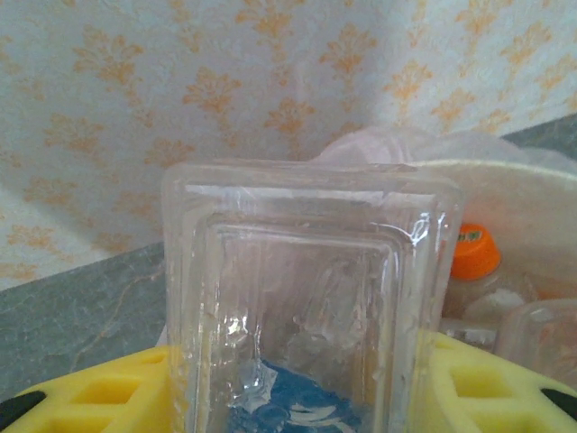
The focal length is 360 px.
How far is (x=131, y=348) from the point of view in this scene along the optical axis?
0.459m

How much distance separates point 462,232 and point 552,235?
4.1 cm

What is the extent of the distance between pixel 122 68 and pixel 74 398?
1.015ft

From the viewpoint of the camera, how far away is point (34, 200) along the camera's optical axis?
40.5cm

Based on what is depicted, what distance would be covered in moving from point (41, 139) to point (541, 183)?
1.322 ft

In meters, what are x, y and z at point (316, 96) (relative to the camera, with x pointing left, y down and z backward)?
(-0.036, -0.132, -0.388)

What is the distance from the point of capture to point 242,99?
0.366 meters

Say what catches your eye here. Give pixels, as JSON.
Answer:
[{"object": "clear bottle", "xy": [306, 298]}]

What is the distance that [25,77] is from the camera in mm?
291

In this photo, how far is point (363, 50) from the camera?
13.94 inches

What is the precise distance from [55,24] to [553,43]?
51.4cm

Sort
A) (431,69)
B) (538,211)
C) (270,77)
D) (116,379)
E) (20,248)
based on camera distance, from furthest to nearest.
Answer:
(20,248)
(431,69)
(270,77)
(538,211)
(116,379)

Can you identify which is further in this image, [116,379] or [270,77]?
[270,77]

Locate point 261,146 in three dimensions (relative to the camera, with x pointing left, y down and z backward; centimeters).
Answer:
(2.8, -8.5, -42.9)

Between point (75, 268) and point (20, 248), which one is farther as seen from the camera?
point (75, 268)

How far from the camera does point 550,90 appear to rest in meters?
0.481

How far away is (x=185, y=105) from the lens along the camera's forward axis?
35.5 centimetres

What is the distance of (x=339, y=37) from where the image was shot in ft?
1.101
